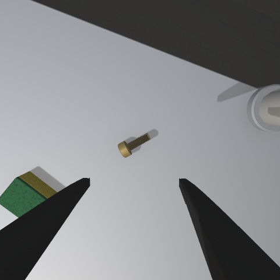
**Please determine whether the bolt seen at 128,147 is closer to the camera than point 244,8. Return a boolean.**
true

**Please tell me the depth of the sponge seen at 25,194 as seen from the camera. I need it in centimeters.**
35.9 centimeters from the camera.

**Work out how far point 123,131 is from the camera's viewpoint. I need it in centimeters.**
37.5 centimeters.

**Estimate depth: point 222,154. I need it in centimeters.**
It's roughly 37.2 centimeters from the lens.

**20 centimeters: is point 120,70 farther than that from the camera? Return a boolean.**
true

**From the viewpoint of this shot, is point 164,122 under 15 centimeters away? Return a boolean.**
false

